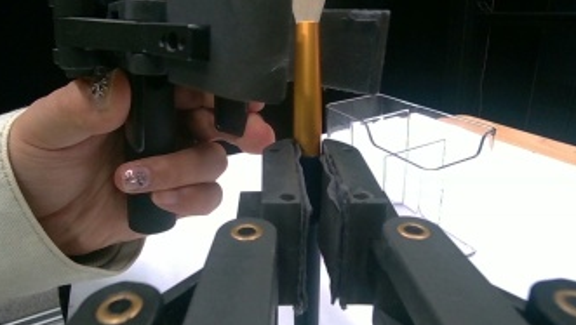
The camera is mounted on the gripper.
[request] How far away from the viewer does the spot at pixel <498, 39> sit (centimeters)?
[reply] 136.5 centimeters
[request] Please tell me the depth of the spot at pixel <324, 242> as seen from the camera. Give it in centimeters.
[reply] 8.7 centimeters
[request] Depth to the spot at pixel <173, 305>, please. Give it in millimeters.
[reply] 61 millimeters
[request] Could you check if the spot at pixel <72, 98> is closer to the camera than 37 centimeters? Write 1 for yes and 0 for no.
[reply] 1
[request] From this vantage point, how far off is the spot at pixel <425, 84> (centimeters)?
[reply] 147.4 centimeters
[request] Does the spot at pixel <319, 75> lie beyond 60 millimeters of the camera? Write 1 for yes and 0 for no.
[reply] 1
